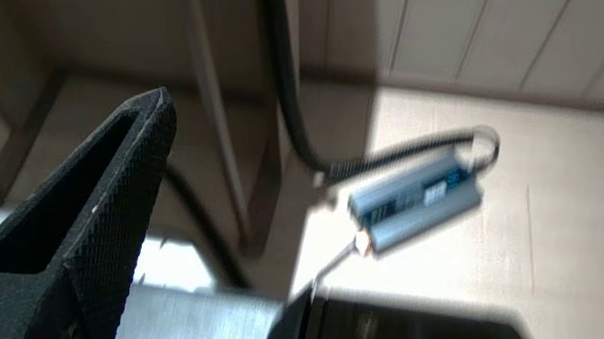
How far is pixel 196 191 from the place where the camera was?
116.5 centimetres

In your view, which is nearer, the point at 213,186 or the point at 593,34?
the point at 593,34

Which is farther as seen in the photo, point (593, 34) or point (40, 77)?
point (40, 77)

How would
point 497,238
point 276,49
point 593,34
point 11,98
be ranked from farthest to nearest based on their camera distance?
point 11,98 → point 497,238 → point 593,34 → point 276,49

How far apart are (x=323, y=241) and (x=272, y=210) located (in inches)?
4.42

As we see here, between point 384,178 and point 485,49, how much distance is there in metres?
0.31

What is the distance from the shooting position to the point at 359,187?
3.596 feet

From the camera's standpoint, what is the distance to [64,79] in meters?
1.29

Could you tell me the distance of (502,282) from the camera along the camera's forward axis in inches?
40.99

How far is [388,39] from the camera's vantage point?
3.472ft

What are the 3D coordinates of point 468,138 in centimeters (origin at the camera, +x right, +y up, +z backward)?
(32.9, 6.2, -111.9)

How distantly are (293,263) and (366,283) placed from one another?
13.7 cm

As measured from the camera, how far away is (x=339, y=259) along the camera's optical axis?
1.05m

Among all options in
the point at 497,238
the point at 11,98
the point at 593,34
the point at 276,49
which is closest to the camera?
the point at 276,49

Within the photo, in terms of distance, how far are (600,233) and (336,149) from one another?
53.2 centimetres

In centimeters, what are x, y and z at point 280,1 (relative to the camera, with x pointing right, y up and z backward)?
(-2.4, 19.0, -64.6)

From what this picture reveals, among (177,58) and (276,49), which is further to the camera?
(177,58)

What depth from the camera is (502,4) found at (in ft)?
3.02

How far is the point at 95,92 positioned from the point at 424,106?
70.4cm

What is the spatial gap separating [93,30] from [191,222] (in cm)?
42.4

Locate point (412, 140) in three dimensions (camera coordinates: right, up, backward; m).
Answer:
(0.225, 0.060, -1.158)

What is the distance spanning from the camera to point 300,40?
1108mm

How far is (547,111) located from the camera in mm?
1166
